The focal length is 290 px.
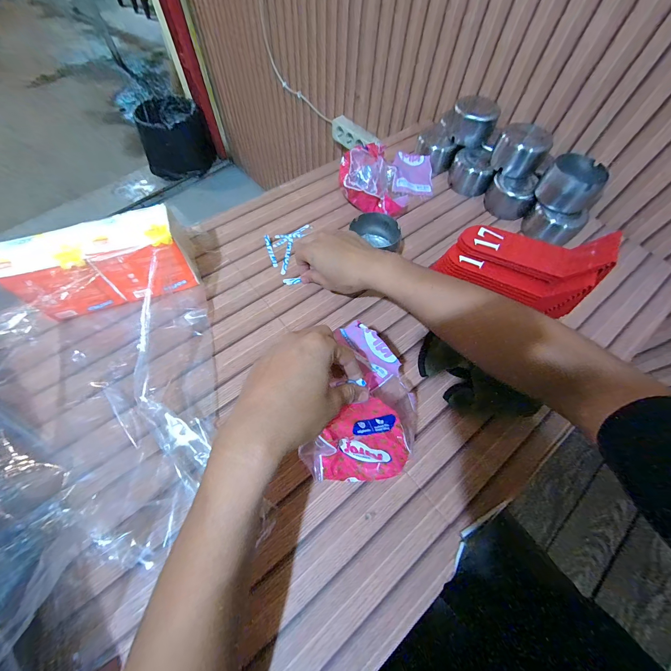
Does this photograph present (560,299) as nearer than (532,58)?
Yes

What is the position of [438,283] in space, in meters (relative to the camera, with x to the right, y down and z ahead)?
(0.113, -0.057, 0.319)

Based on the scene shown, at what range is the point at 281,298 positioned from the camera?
0.430 meters

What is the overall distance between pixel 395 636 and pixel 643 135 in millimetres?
732

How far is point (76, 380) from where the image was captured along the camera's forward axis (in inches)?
14.03

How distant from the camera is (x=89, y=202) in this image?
1499mm

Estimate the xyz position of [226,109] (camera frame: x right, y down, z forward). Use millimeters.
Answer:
(-547, -1136, 1462)

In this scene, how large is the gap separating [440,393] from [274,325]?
0.238 m

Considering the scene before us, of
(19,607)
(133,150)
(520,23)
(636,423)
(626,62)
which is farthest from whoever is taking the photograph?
(133,150)

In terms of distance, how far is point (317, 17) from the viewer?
780 mm

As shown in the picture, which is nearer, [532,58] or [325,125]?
[532,58]

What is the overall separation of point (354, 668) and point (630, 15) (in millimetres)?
834

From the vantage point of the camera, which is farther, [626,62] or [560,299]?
[626,62]

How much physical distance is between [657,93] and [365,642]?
0.769m

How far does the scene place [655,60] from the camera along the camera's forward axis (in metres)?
0.401

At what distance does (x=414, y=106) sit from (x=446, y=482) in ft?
2.661

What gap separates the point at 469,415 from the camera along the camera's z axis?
360 mm

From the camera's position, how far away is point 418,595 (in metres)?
0.278

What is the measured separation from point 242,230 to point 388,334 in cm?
30.6

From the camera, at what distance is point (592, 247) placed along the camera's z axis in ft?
1.091

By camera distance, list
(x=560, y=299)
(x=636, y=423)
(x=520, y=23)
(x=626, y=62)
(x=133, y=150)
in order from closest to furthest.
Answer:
(x=636, y=423)
(x=560, y=299)
(x=626, y=62)
(x=520, y=23)
(x=133, y=150)

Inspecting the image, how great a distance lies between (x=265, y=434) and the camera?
19.0cm

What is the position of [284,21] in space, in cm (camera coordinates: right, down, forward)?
(-15.2, -93.9, 87.1)
